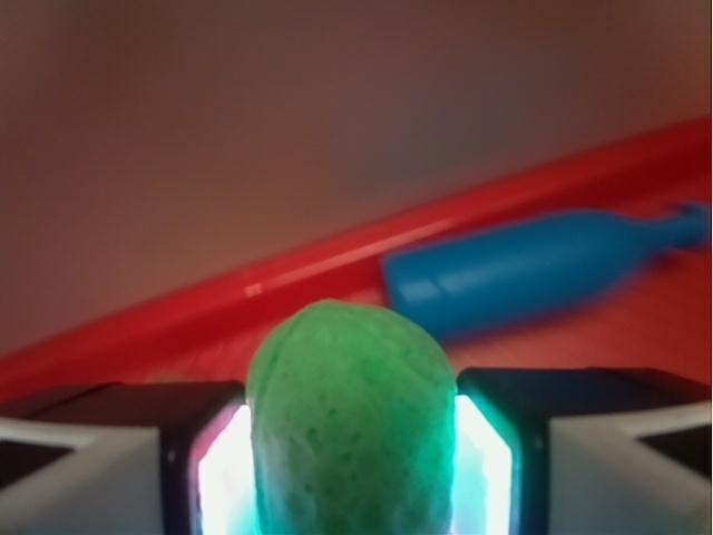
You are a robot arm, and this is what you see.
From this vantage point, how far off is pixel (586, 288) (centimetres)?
11 cm
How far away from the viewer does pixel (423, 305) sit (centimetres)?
10 cm
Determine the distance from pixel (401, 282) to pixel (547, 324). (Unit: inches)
2 in
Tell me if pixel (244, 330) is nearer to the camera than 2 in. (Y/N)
N
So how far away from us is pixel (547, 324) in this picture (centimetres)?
12 cm
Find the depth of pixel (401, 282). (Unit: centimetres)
10 cm
